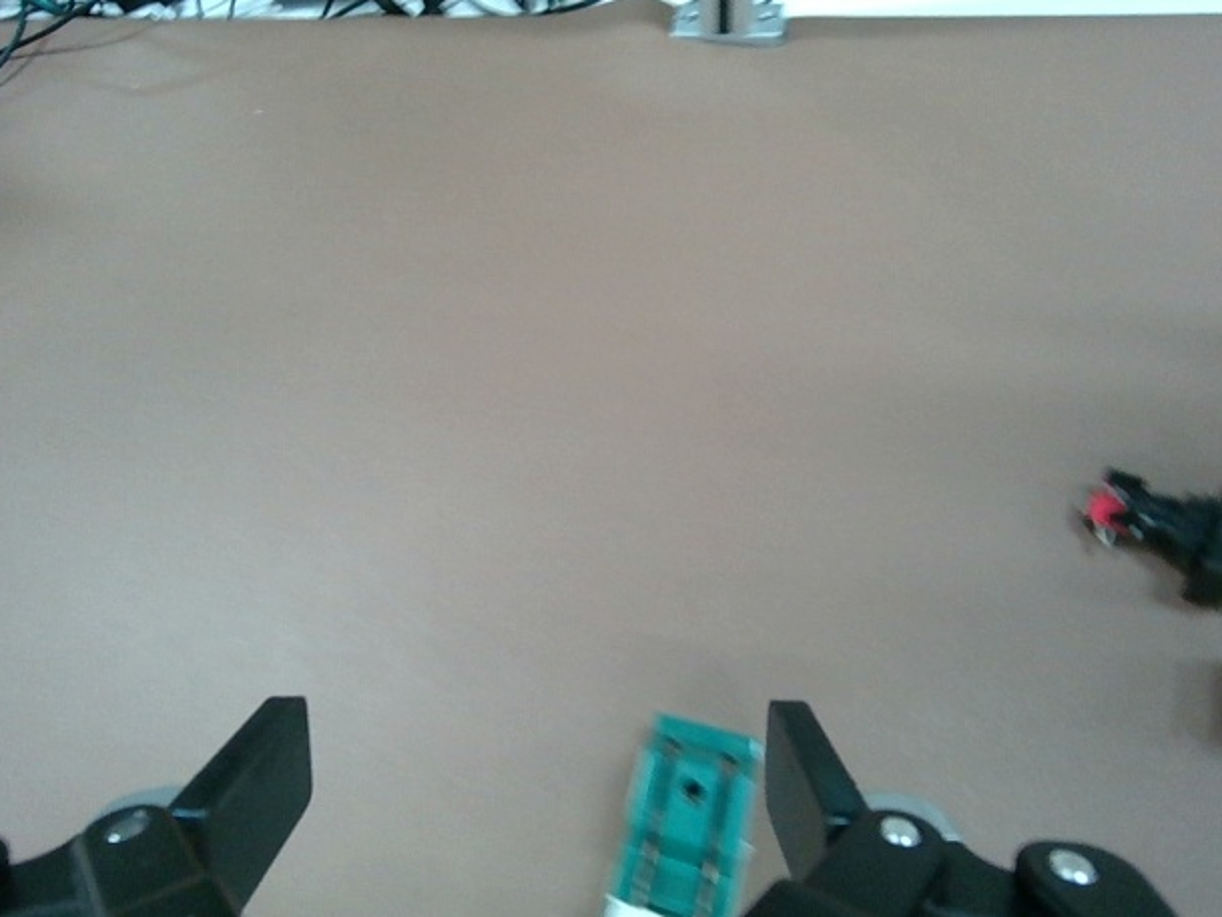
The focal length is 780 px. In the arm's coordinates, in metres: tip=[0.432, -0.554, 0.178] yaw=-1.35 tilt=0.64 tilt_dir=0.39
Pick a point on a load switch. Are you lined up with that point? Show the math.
Load switch: pixel (691, 825)
Where the gripper would land if it went straight down: (621, 828)
Gap right in the picture ≈ 0.029 m
Gap up in the picture ≈ -0.003 m
Picture right, in the arm's axes = (cos(yaw), sin(yaw)) = (cos(-1.35), sin(-1.35)) = (0.219, -0.976)
Picture up, in the arm's axes = (-sin(yaw), cos(yaw)) = (0.976, 0.219)
Move = gap right × picture right + gap up × picture up = 0.029 × (0.219, -0.976) + (-0.003) × (0.976, 0.219) = (0.003, -0.029) m
New position = tip + move = (0.432, -0.554) + (0.003, -0.029) = (0.435, -0.583) m
Distance to move = √(0.003² + (-0.029)²) = 0.029 m
Lined up (within 0.02 m)? 0.029 ≥ 0.02, so no
